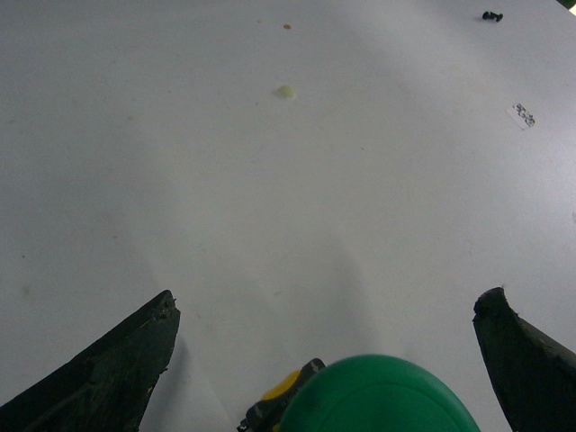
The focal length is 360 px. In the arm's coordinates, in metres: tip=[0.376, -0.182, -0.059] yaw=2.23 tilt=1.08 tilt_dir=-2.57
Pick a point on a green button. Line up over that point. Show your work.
Green button: at (378, 396)
Going straight down, the gripper lands at: (300, 339)
Gap right in the image ~ 0.004 m
Gap up in the image ~ -0.026 m
Image right, in the arm's axes = (cos(yaw), sin(yaw)) = (cos(2.23), sin(2.23)) = (-0.612, 0.790)
Image up, in the arm's axes = (-sin(yaw), cos(yaw)) = (-0.790, -0.612)
Move = gap right * image right + gap up * image up = 0.004 * (-0.612, 0.790) + (-0.026) * (-0.790, -0.612) = (0.018, 0.019) m
New position = tip + move = (0.376, -0.182) + (0.018, 0.019) = (0.394, -0.163) m
Distance to move = sqrt(0.018**2 + 0.019**2) = 0.026 m
Already lined up (within 0.02 m)? 0.026 >= 0.02, so no
